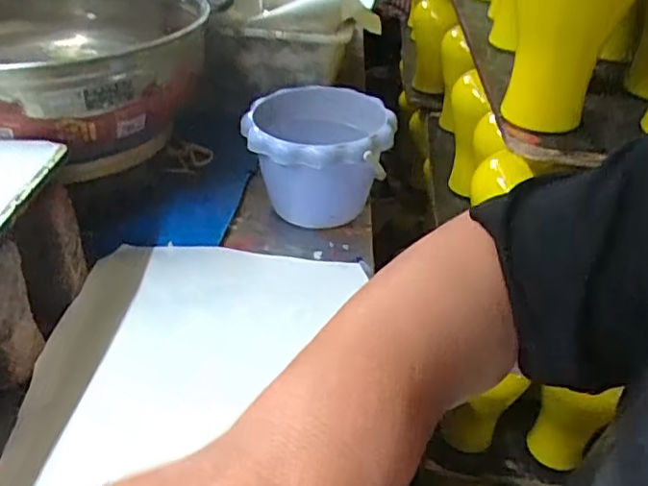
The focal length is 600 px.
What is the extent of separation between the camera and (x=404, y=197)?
4.160 feet

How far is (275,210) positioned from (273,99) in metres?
0.137

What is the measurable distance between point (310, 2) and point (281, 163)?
41.8 cm

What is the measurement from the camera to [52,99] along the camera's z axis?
49.6 cm

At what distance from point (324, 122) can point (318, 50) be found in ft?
0.480

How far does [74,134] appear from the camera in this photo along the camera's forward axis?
52.4cm

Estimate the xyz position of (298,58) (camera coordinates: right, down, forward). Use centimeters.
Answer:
(-3.5, -25.5, 82.0)

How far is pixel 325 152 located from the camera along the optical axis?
56.3 centimetres

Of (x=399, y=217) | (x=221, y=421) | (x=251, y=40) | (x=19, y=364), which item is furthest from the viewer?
(x=399, y=217)

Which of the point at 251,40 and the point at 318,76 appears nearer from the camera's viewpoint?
the point at 251,40

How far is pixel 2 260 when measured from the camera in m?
0.419

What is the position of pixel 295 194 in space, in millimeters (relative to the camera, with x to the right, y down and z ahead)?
(-30, -52, 639)

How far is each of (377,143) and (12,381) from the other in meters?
0.376

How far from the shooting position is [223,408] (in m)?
0.521

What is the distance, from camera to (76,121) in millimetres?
510

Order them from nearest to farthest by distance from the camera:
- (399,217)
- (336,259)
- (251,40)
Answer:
(336,259)
(251,40)
(399,217)

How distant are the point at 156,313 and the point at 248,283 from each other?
9.0 centimetres

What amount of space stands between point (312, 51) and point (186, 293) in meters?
0.412

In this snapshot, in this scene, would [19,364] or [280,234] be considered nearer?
[19,364]

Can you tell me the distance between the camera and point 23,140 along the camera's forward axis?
49.7cm

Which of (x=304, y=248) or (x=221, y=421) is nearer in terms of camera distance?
(x=221, y=421)

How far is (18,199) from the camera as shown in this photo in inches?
17.17

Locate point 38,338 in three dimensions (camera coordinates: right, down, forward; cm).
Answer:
(-22.3, 7.5, 46.6)
